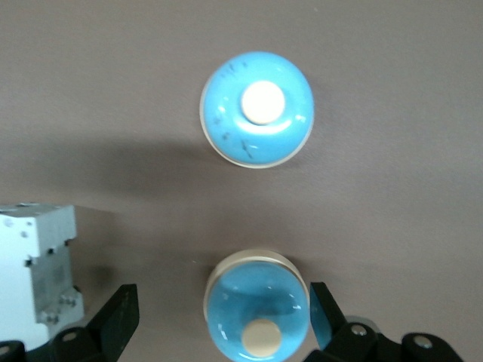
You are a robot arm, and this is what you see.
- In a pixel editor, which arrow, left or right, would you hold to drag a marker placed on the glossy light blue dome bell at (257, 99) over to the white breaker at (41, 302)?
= left
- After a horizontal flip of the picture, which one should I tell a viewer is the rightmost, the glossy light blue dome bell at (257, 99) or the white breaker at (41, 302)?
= the white breaker
